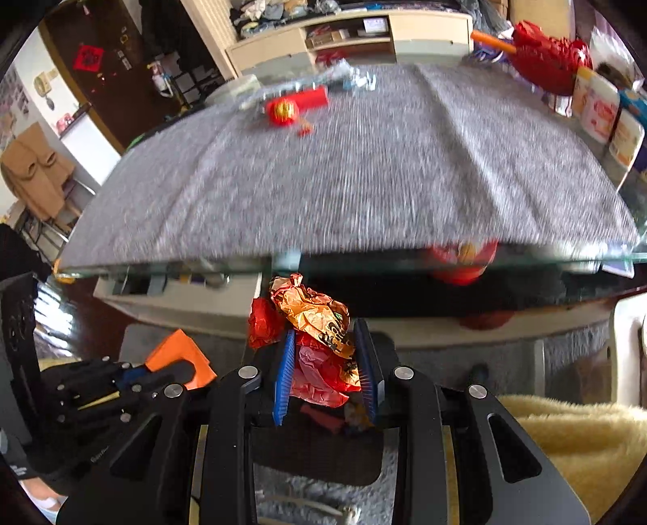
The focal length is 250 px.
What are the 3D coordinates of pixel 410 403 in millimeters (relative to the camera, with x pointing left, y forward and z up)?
(-25, 61, -40)

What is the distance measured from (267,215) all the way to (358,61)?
1.607 meters

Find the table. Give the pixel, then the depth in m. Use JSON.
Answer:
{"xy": [364, 181], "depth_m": 0.189}

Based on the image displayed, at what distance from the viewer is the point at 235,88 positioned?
3.314 feet

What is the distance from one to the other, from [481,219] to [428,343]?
0.337 meters

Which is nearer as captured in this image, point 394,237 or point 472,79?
point 394,237

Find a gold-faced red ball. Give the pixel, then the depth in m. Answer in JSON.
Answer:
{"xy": [282, 110], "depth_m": 0.252}

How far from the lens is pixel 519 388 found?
35.2 centimetres

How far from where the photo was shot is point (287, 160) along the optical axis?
229 mm

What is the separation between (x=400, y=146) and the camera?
20.0 centimetres

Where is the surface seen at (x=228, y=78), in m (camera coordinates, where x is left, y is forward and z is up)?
(0.613, 1.194, 1.220)

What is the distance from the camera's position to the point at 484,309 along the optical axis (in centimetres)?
27.7

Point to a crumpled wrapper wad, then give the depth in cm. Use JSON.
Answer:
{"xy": [320, 336], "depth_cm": 10.7}

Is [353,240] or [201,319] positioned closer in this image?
[353,240]

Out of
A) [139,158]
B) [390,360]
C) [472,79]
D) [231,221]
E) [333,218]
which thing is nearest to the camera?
[390,360]

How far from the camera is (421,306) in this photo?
30.1cm

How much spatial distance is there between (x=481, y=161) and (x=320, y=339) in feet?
0.628

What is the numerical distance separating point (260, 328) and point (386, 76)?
39.8 cm

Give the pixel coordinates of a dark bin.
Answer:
[316,440]

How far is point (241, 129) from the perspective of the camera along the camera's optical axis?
30.3 centimetres

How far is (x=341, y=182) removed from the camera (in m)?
0.193
